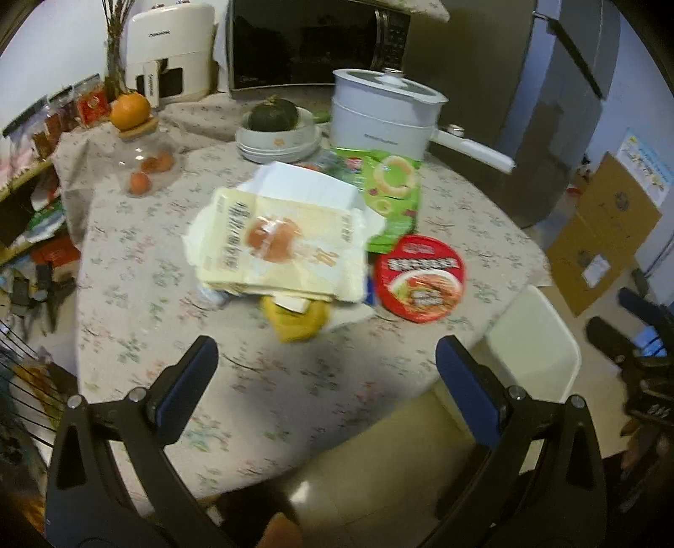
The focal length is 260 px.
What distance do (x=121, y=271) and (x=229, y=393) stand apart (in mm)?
232

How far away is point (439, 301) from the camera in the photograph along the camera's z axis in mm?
281

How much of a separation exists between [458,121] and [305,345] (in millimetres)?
751

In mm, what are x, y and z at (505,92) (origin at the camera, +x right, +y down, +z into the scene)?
(458, -439, 426)

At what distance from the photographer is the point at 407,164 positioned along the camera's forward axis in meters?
0.338

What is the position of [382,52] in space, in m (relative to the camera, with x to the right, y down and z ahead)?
(0.143, -0.537, 0.479)

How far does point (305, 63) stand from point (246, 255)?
51.5 centimetres

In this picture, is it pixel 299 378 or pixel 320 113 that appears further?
pixel 320 113

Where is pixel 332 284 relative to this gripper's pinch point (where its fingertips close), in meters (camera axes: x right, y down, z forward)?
(0.006, -0.018, 0.095)

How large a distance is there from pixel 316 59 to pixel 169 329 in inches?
23.82

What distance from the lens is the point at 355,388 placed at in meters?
0.229

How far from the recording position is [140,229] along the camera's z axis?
0.329m

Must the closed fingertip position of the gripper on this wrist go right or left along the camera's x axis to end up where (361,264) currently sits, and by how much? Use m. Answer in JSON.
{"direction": "right", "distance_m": 0.034}

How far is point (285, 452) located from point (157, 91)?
673 mm

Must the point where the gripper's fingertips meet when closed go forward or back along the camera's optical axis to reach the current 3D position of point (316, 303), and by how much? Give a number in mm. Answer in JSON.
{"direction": "forward", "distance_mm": 95}

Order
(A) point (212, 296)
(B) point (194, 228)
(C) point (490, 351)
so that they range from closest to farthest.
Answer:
(B) point (194, 228)
(A) point (212, 296)
(C) point (490, 351)

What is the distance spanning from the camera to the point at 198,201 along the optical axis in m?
0.383

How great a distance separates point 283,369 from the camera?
9.32 inches

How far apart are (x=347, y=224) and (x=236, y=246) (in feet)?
0.359

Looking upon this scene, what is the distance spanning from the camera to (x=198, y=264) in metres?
0.198

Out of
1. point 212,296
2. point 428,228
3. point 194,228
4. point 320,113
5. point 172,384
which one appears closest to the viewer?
point 172,384

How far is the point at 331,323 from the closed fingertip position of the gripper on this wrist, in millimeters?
147

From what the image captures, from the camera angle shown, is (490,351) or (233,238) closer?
(233,238)

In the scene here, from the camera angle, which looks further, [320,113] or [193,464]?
[320,113]

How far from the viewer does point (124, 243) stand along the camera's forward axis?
30.7 centimetres

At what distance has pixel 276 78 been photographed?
46.6 centimetres

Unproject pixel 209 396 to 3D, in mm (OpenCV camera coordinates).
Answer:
(-111, 125, 207)
